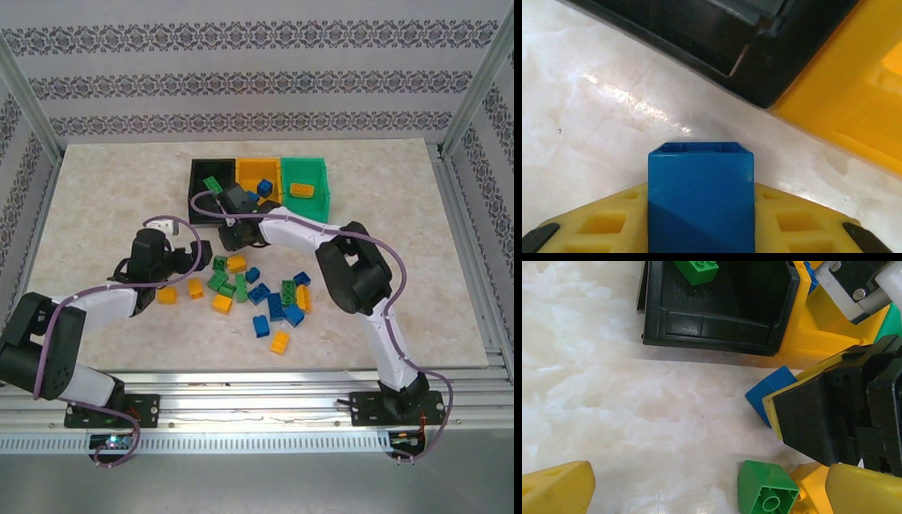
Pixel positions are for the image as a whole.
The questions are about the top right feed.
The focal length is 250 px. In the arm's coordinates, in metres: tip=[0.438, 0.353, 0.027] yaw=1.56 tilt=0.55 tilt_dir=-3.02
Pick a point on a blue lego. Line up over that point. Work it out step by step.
Blue lego: at (701, 182)
Spot straight below the gripper: (697, 196)
Gap right in the image: about 0.002 m
Gap up in the image: about 0.010 m
Image right, in the arm's axes = (cos(yaw), sin(yaw)) = (cos(1.56), sin(1.56)) = (0.011, 1.000)
Image up, in the arm's axes = (-sin(yaw), cos(yaw)) = (-1.000, 0.011)
Move = gap right * image right + gap up * image up = 0.002 * (0.011, 1.000) + 0.010 * (-1.000, 0.011) = (-0.010, 0.002) m
Target = tip + move = (0.438, 0.353) + (-0.010, 0.002) = (0.428, 0.355) m
Length of the move = sqrt((-0.010)^2 + 0.002^2) = 0.010 m
Lined up already (within 0.02 m)? 0.010 < 0.02, so yes
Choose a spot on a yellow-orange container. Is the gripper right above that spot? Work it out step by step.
Yellow-orange container: at (850, 91)
Spot straight below the gripper: (697, 196)
Gap right in the image: about 0.040 m
Gap up in the image: about 0.034 m
Image right, in the arm's axes = (cos(yaw), sin(yaw)) = (cos(1.56), sin(1.56)) = (0.011, 1.000)
Image up, in the arm's axes = (-sin(yaw), cos(yaw)) = (-1.000, 0.011)
Move = gap right * image right + gap up * image up = 0.040 * (0.011, 1.000) + 0.034 * (-1.000, 0.011) = (-0.034, 0.040) m
Target = tip + move = (0.438, 0.353) + (-0.034, 0.040) = (0.404, 0.393) m
Length of the move = sqrt((-0.034)^2 + 0.040^2) = 0.052 m
Lined up (within 0.02 m)? 0.052 >= 0.02, so no
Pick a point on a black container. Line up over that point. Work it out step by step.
Black container: at (683, 14)
Spot straight below the gripper: (697, 196)
Gap right in the image: about -0.002 m
Gap up in the image: about 0.057 m
Image right, in the arm's axes = (cos(yaw), sin(yaw)) = (cos(1.56), sin(1.56)) = (0.011, 1.000)
Image up, in the arm's axes = (-sin(yaw), cos(yaw)) = (-1.000, 0.011)
Move = gap right * image right + gap up * image up = -0.002 * (0.011, 1.000) + 0.057 * (-1.000, 0.011) = (-0.057, -0.001) m
Target = tip + move = (0.438, 0.353) + (-0.057, -0.001) = (0.381, 0.352) m
Length of the move = sqrt((-0.057)^2 + (-0.001)^2) = 0.057 m
Lined up already (within 0.02 m)? 0.057 >= 0.02, so no
